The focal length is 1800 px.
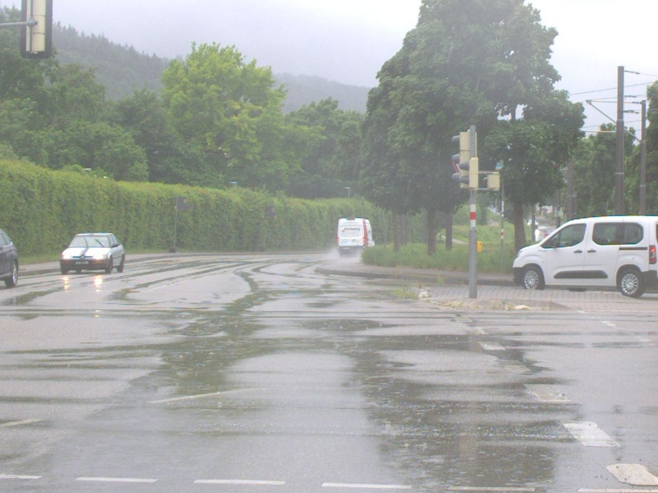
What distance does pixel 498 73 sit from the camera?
5262 cm

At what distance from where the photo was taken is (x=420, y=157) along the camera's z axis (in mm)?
54246

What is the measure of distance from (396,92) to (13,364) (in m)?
46.4

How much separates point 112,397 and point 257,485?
5.23 metres

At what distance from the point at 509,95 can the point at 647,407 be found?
3990 cm

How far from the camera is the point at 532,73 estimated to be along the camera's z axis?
5247 centimetres

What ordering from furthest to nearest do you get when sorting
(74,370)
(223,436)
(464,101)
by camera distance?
(464,101) → (74,370) → (223,436)

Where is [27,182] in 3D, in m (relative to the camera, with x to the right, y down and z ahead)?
(-11.99, -2.52, 71.49)

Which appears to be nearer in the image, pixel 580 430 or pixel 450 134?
pixel 580 430

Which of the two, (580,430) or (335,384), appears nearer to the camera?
(580,430)

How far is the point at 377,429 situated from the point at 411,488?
2663 mm

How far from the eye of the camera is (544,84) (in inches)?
2069

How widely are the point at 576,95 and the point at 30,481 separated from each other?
151ft

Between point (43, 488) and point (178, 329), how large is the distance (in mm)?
14593

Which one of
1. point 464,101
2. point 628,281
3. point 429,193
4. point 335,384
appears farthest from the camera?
point 429,193

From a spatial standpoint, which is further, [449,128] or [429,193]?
[429,193]

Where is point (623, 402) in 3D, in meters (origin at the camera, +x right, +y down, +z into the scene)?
(2.44, 1.29, 14.89)

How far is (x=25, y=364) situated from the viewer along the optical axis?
1867 cm

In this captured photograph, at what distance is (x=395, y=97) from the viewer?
64.6 m

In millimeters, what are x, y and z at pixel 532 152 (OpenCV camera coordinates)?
(5963, -2742, 52448)

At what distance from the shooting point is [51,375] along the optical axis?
1726cm

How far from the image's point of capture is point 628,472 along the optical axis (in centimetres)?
1069

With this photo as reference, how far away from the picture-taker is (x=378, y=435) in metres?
12.7
